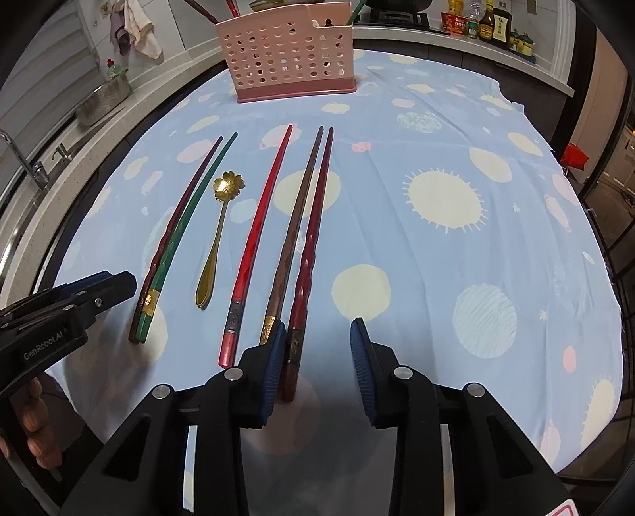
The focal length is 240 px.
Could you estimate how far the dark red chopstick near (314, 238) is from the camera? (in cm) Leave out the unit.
16.0
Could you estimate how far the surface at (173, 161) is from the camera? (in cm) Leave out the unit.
24.6
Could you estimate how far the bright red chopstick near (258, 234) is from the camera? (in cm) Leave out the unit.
16.5
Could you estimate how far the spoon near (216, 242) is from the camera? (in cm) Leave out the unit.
17.0
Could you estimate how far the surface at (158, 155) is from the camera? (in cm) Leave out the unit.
26.8
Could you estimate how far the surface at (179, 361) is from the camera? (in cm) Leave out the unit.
12.8
